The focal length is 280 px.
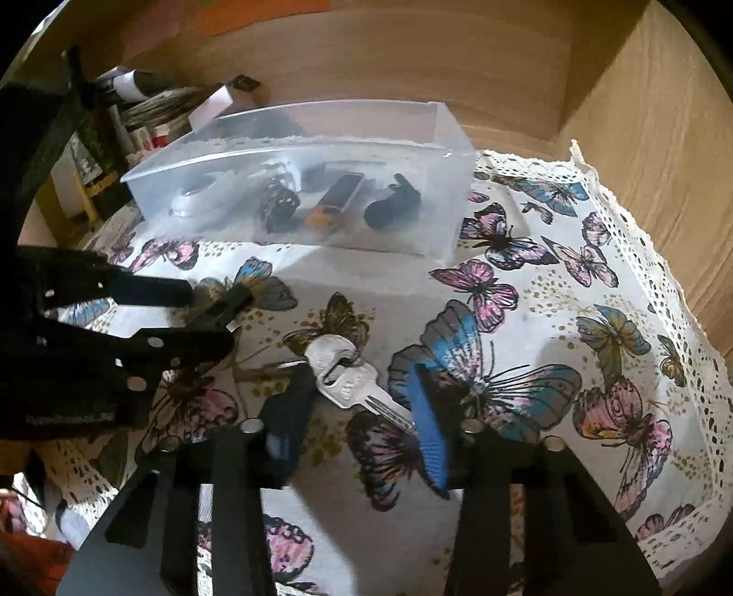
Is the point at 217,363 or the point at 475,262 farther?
the point at 475,262

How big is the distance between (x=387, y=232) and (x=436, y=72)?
274 mm

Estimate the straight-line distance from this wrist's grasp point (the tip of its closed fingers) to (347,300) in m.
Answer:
0.047

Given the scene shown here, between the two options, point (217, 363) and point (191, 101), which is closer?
point (217, 363)

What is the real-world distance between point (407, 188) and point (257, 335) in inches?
4.31

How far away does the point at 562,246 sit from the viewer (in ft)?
0.600

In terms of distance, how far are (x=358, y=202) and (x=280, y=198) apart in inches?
1.89

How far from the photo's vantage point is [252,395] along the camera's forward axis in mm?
118

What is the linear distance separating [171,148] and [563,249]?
1.172ft

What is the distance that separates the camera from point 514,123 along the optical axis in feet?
0.921

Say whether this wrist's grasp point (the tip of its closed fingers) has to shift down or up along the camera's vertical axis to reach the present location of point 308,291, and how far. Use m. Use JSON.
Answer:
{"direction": "up", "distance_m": 0.044}

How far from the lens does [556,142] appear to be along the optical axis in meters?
0.273

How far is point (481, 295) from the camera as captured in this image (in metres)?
0.154

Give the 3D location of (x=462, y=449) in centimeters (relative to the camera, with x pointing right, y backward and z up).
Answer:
(2.9, -6.8, -4.0)

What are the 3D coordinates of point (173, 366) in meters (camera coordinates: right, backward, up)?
(-0.077, -0.098, -0.026)

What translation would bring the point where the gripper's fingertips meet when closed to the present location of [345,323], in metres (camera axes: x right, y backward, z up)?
(-0.008, -0.015, 0.027)

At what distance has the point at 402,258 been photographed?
175 millimetres

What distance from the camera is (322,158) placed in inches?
5.23

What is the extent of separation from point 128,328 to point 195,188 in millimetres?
105

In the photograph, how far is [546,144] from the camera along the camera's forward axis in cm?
28.5

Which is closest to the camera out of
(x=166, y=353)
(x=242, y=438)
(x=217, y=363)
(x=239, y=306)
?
(x=242, y=438)

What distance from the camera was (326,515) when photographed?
8.5 cm

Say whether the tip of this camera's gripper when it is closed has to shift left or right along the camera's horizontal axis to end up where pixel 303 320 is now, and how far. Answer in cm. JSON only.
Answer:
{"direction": "left", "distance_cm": 3.0}

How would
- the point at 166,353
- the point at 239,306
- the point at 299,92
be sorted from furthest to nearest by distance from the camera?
the point at 299,92
the point at 239,306
the point at 166,353

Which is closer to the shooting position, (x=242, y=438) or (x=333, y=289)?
(x=242, y=438)

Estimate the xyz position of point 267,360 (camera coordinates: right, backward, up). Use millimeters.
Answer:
(-44, -130, -27)

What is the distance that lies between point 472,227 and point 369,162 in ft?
0.347
